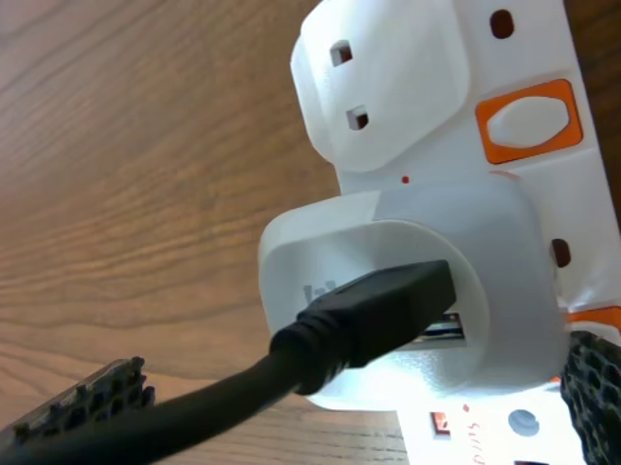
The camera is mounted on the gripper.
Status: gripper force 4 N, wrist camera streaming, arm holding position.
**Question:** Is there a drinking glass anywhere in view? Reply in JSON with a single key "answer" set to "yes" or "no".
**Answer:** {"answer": "no"}

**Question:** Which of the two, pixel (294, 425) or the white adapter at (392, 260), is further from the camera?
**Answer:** Pixel (294, 425).

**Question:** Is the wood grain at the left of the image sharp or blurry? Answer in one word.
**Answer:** Blurry

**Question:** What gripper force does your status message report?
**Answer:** The reported gripper force is 4 N.

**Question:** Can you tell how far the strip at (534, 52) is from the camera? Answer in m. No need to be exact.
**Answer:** 0.09 m.

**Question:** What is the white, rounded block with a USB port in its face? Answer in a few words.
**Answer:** A USB charging adapter

